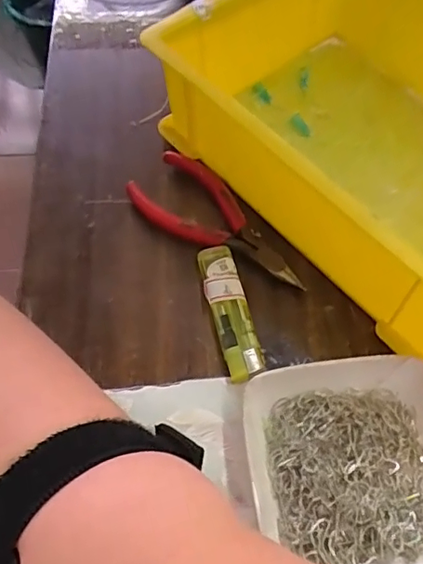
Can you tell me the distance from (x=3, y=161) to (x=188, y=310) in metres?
1.13

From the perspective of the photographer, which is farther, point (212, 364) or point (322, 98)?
point (322, 98)

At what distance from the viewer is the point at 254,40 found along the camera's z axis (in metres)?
0.36

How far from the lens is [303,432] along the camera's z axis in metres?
0.25

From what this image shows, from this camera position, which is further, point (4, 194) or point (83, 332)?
point (4, 194)

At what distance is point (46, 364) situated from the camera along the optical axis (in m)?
0.22

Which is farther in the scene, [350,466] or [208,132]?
[208,132]

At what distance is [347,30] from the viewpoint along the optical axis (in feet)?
1.38

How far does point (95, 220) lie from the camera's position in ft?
1.09

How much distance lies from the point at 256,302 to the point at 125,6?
0.28m

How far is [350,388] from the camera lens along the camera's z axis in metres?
0.27

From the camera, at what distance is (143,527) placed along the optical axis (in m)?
0.13

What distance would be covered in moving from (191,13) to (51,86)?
0.14 metres

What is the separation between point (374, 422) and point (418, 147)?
19.0 cm

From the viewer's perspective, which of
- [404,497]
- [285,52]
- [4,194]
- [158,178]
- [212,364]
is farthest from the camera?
[4,194]

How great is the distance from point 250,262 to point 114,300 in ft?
0.26

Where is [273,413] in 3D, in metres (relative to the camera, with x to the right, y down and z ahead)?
(0.030, 0.063, 0.261)

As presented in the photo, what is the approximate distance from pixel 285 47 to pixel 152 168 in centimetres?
13.5

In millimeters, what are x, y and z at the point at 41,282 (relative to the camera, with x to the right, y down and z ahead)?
(-96, 0, 307)

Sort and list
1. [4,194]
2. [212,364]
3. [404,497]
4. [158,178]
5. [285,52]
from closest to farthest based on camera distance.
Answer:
1. [404,497]
2. [212,364]
3. [158,178]
4. [285,52]
5. [4,194]

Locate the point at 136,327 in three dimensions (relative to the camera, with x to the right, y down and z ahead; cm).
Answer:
(-4.1, 2.5, 29.4)

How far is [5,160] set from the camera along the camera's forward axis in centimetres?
128.3

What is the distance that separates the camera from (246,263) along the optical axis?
0.31 meters
